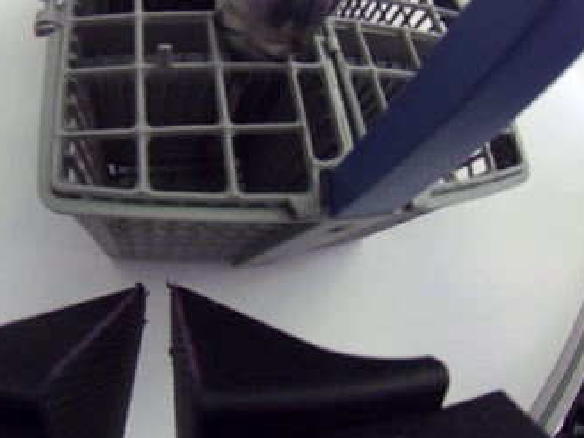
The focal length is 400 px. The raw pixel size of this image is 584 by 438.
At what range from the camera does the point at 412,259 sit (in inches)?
9.48

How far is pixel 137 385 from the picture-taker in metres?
0.175

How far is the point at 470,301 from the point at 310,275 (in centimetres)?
12.1

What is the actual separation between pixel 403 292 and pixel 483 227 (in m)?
0.086

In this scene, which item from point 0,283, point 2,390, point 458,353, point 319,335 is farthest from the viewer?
point 458,353

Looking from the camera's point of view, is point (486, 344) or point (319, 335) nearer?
point (319, 335)

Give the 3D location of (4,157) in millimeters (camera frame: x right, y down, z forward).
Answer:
(-151, -32, 173)

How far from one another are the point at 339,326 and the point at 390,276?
4.3 cm

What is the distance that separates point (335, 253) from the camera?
0.224 meters

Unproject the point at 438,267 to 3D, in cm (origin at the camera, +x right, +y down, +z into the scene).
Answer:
(9.6, 3.1, 24.6)

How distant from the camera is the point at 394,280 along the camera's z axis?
23.3cm

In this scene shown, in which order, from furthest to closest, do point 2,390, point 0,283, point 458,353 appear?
point 458,353
point 0,283
point 2,390

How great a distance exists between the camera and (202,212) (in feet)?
0.325

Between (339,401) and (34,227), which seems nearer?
(339,401)

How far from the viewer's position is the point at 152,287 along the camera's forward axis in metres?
0.188

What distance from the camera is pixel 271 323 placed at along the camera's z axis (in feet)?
0.669

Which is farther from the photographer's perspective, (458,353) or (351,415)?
(458,353)

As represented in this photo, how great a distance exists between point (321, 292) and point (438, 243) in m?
0.090

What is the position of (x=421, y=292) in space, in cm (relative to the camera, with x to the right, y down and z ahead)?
(8.1, 4.5, 23.8)

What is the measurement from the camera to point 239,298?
20.1 centimetres

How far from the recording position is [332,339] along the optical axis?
21.3 cm

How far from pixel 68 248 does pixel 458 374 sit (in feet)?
0.810

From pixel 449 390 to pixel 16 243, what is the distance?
270 millimetres
